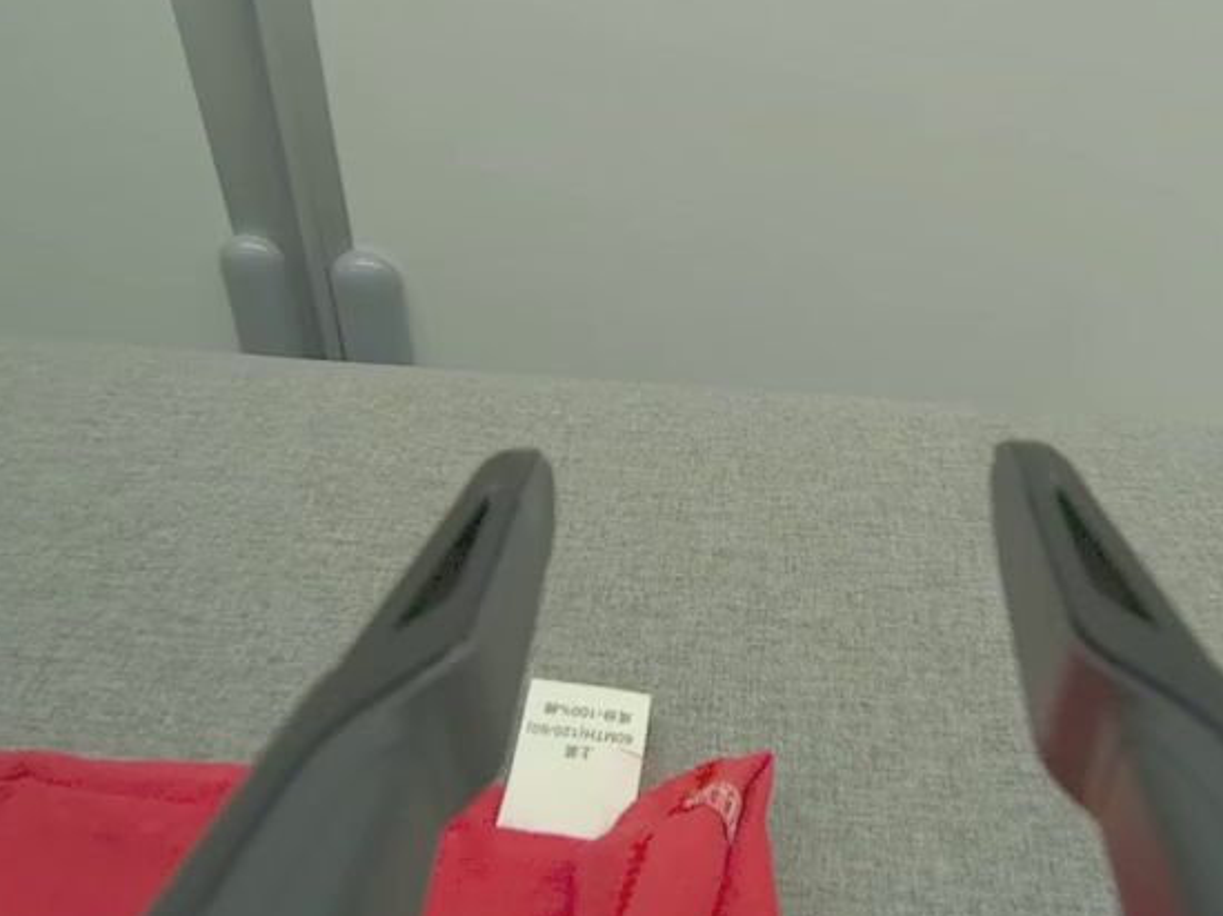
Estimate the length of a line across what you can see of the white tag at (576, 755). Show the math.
Real size ~ 3.2 cm
Edge pixels: (565, 836), (586, 684)
Size in the image = sqrt((586 - 565)**2 + (836 - 684)**2) = 153 px
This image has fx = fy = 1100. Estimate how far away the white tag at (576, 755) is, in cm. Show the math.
Distance from the camera = focal length * real size / size in the image = 1100 * 3.2 / 153 = 23.0 cm
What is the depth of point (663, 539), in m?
0.299
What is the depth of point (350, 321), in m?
0.674
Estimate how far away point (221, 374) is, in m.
0.360
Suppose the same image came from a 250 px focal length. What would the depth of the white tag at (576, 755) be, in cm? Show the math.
Distance from the camera = focal length * real size / size in the image = 250 * 3.2 / 153 = 5.2 cm
